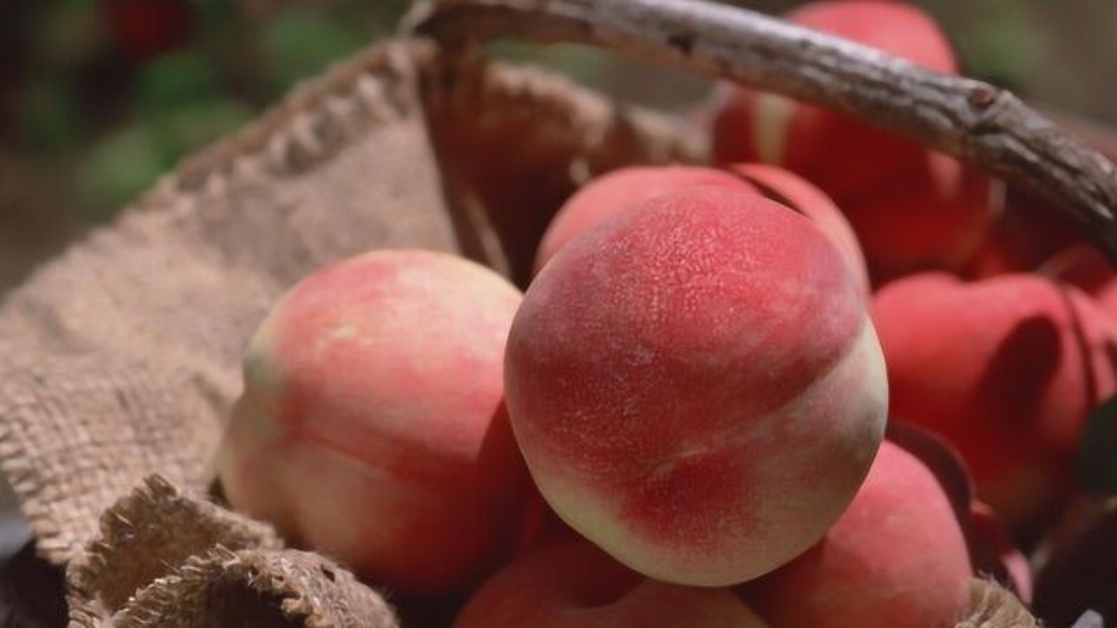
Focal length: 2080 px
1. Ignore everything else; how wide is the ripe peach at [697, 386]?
7.5 cm
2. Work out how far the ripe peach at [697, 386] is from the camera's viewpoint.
39.1 cm
